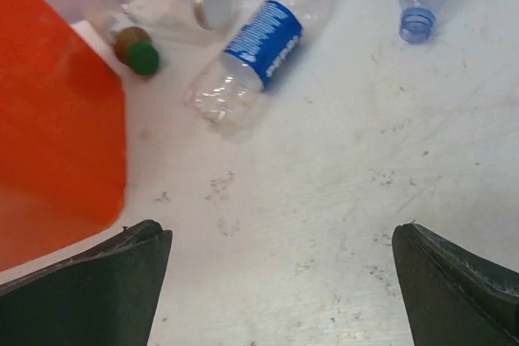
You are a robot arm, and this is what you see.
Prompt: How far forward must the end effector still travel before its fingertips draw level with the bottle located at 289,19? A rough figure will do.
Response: roughly 32 cm

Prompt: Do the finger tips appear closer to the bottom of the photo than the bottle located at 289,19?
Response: yes

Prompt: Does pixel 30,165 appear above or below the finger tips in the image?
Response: above

